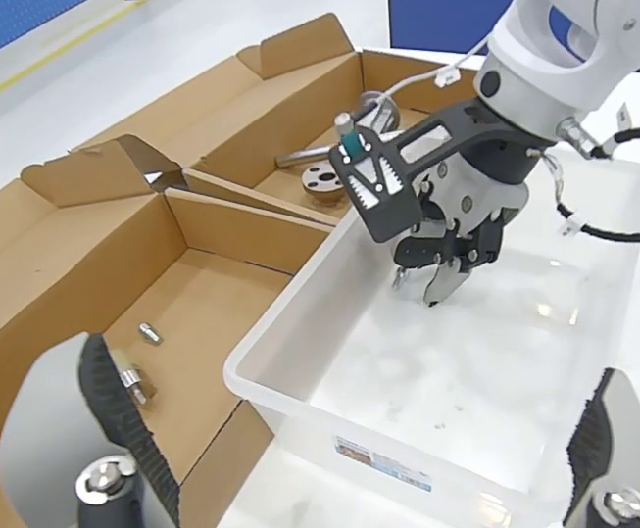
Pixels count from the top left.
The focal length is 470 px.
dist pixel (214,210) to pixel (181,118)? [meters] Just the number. 0.304
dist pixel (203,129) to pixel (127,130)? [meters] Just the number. 0.108
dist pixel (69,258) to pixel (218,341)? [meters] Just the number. 0.158
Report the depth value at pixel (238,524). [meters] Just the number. 0.286
